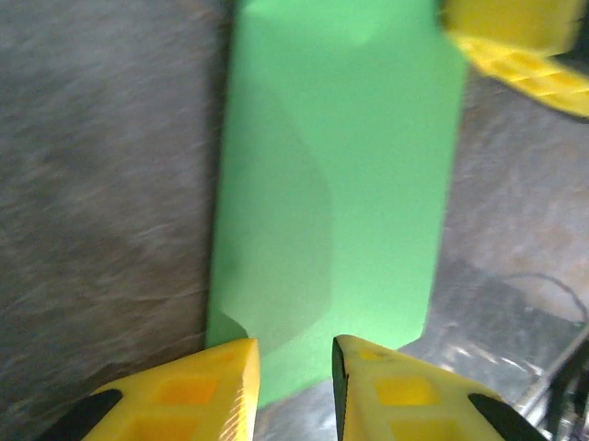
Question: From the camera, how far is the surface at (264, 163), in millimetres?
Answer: The depth is 87 millimetres.

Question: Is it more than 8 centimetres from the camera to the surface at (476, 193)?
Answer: yes

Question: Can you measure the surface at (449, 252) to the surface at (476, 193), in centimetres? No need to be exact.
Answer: 3 centimetres

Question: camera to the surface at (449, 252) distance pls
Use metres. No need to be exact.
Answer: Its depth is about 0.15 metres.

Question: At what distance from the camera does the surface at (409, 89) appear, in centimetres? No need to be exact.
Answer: 11 centimetres or so.

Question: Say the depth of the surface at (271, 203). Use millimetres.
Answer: Its depth is about 91 millimetres.

